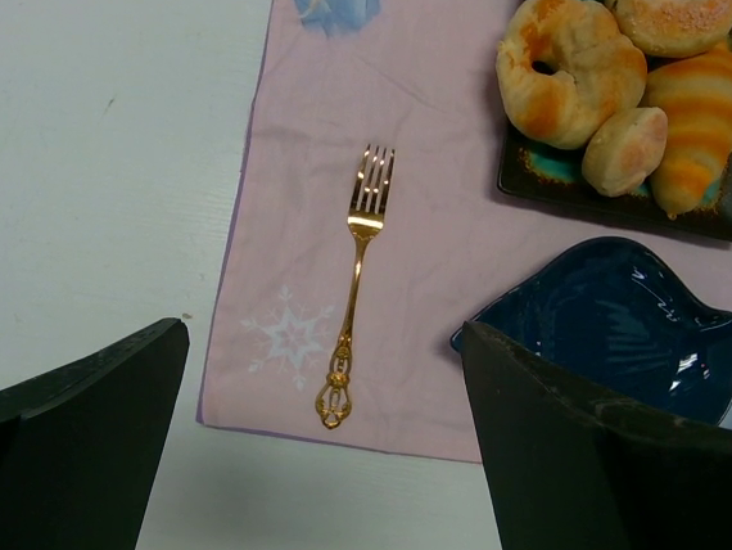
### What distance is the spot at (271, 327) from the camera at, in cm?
35.5 centimetres

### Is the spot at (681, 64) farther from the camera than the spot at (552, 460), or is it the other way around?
the spot at (681, 64)

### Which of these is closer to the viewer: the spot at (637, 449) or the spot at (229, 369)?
the spot at (637, 449)

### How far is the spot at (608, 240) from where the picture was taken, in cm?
37.1 centimetres

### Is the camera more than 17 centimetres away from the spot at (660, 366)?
yes

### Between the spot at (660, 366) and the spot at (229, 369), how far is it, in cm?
31.1 centimetres

